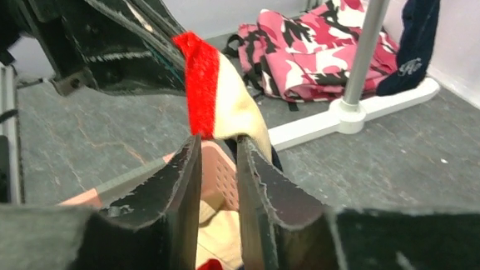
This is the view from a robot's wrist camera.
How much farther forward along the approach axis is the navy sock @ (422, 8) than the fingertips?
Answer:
178 mm
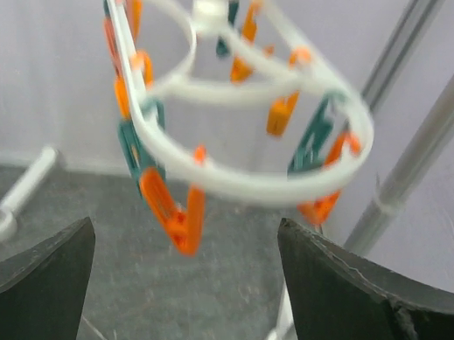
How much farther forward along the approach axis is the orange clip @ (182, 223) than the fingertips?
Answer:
31 mm
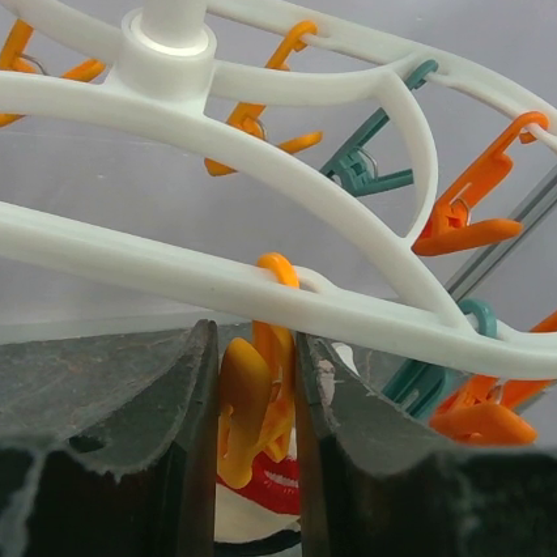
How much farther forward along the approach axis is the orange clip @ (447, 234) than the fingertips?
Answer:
66 mm
